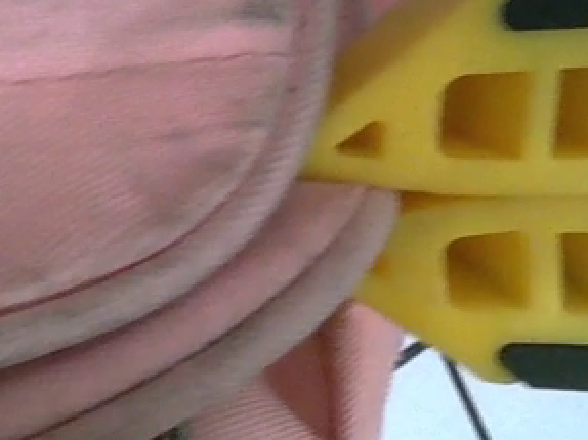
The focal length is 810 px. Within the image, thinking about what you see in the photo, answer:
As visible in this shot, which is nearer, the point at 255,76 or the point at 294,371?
the point at 255,76

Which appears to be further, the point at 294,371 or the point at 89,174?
the point at 294,371

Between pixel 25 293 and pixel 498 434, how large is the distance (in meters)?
0.210

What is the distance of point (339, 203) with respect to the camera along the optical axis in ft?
0.328

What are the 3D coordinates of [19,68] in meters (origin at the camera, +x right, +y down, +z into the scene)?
(-0.030, -0.016, 0.087)

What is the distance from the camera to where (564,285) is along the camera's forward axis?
0.105 m

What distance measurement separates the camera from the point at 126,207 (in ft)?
0.279

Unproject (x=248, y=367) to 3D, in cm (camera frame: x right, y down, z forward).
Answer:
(-0.5, 1.6, 8.9)

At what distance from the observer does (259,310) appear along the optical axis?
9.1 cm

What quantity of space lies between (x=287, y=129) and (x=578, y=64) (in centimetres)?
3.4

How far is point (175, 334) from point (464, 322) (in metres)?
0.040

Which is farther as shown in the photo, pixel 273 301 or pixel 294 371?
pixel 294 371

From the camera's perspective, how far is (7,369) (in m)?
0.076

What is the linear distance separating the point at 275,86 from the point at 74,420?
4.5cm

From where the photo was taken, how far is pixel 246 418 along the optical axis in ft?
0.374

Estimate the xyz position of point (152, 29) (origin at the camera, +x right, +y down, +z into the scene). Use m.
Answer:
(-0.016, -0.022, 0.093)

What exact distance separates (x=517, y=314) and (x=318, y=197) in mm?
29

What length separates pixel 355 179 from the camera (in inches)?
4.03

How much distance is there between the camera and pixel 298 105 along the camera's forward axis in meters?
0.098

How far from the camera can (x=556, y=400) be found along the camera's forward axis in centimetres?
27.1
